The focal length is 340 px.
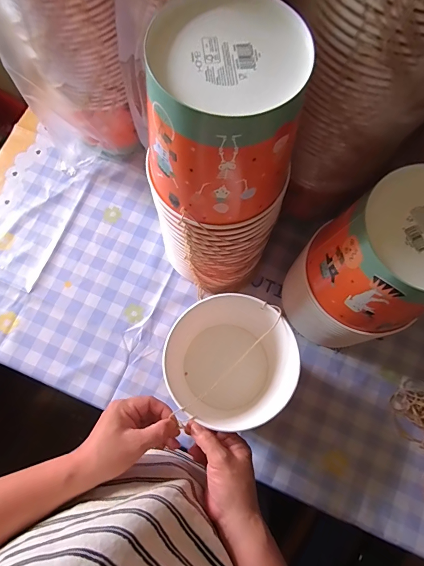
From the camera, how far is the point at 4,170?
2.141 feet

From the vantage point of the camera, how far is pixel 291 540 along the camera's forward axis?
735 mm

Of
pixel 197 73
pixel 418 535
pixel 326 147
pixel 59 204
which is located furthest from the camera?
pixel 59 204

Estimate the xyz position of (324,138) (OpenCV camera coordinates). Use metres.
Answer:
(0.125, -0.160, 0.399)

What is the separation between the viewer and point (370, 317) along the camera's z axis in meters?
0.390

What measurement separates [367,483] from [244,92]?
53.7 cm

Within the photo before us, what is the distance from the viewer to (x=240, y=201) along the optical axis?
348 mm

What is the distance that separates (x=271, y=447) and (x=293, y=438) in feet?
0.122

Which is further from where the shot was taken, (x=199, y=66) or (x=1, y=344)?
(x=1, y=344)

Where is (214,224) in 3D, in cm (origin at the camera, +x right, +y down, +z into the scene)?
(0.3, -6.2, 37.8)

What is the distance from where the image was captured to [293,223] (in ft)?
1.974

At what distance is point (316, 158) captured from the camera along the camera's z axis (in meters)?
0.429

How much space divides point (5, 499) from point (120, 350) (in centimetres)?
26.1

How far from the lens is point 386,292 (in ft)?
1.109

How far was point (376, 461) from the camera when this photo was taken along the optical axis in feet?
1.661

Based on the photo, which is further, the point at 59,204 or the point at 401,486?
the point at 59,204

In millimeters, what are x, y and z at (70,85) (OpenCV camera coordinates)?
(-198, -273, 494)

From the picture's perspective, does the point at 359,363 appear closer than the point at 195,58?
No

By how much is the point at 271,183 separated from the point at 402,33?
0.146 metres

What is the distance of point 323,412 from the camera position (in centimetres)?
52.6

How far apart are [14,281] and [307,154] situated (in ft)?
1.630

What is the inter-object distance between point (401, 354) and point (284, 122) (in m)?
0.443

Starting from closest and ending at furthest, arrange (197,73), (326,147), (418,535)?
(197,73) → (326,147) → (418,535)
